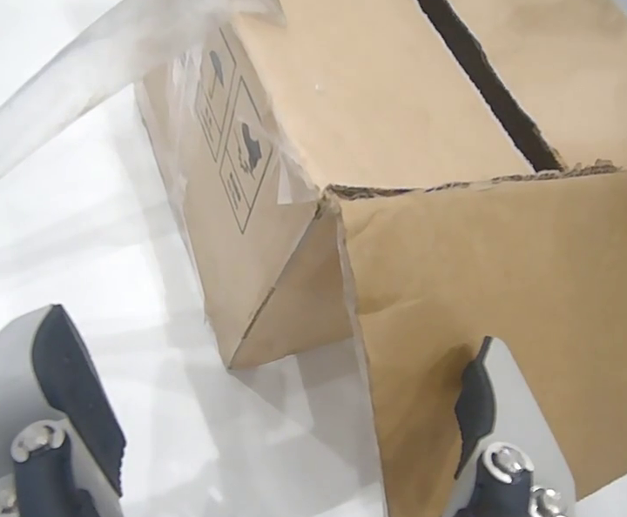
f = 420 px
From the camera's point of view, is the point at [423, 115] or the point at [436, 493] farther away? the point at [423, 115]
Which has the lower depth value, the point at [609, 115] or the point at [502, 215]? the point at [502, 215]
How far back from the lens is the point at [151, 122]? No need to be exact. Spell it out. twenty-nine centimetres
Compute the depth difference, the point at [578, 91] minus the point at [274, 54]. No need to be exact. Spell it out. thirteen centimetres
Distance from the point at [151, 122] to the point at [502, 215]? No need to be exact. Spell it out. twenty-four centimetres
